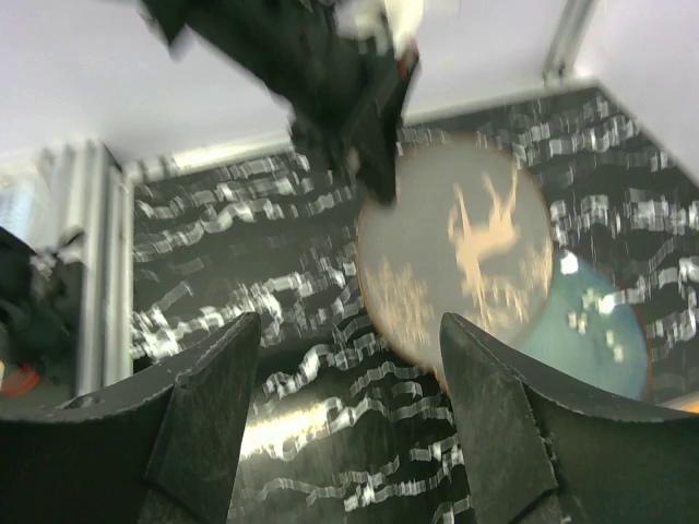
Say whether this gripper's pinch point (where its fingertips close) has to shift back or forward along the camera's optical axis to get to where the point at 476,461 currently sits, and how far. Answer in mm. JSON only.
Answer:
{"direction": "back", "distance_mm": 42}

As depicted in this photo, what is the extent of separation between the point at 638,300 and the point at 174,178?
576 mm

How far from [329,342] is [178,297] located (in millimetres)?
177

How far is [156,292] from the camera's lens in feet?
1.556

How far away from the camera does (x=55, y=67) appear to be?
52.1 cm

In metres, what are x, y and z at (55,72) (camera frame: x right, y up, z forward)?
(-0.372, 0.242, 0.527)

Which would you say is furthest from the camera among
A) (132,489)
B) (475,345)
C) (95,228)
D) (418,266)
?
(95,228)

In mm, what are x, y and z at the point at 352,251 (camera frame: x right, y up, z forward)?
(-2, 17, 494)

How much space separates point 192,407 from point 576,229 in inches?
20.22

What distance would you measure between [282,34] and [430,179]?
0.644 ft

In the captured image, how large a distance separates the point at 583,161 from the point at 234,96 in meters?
0.492

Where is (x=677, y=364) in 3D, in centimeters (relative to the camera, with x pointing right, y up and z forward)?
(31.5, -9.5, 41.1)

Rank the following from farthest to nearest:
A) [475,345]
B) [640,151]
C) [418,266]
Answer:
1. [640,151]
2. [418,266]
3. [475,345]

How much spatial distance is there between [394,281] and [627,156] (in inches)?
16.28

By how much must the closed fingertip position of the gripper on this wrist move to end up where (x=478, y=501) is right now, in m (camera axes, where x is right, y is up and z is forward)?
(0.033, -0.039, -0.044)

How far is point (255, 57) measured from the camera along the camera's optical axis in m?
0.236

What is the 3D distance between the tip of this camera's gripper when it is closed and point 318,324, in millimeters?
302

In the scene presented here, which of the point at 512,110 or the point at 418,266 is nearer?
the point at 418,266

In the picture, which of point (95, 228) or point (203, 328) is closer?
point (203, 328)

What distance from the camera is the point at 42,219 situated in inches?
21.05

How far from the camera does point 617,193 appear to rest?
530mm

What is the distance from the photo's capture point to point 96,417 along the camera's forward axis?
6.0 cm

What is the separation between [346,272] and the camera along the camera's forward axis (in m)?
0.480

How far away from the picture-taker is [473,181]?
0.401 metres

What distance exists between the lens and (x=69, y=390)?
408 mm

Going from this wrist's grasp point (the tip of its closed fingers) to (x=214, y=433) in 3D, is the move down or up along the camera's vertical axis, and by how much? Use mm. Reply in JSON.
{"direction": "down", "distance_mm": 21}

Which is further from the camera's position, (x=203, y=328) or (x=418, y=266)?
(x=203, y=328)
